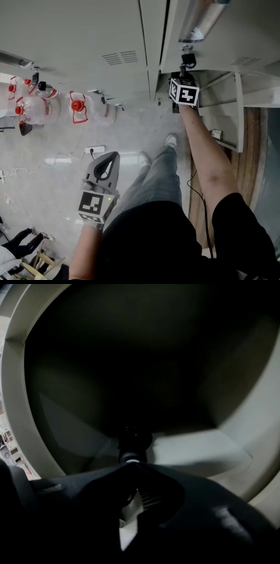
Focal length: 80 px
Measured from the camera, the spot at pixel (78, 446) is 13.1 centimeters away.
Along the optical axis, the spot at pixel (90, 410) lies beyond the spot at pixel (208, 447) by 4.7 centimeters.
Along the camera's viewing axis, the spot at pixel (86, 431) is 15.7 centimeters out.
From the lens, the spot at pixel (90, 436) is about 16.6 centimeters away.
